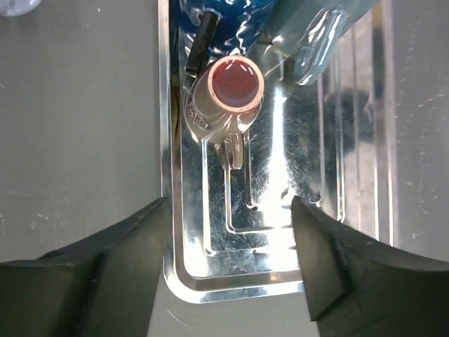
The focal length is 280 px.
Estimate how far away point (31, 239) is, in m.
0.246
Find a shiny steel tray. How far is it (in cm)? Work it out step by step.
Pixel: (317, 144)
Edges: (270, 46), (284, 293)
Apparent span = √((284 − 270)² + (293 − 46)²) = 247 px
Physical span ≈ 26.0 cm
Depth = focal length × physical span ÷ apparent span = 280 × 26.0 ÷ 247 = 29.5 cm
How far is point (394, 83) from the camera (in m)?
0.320
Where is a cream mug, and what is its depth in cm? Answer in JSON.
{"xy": [223, 101], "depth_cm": 19.3}
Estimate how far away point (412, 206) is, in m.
0.322
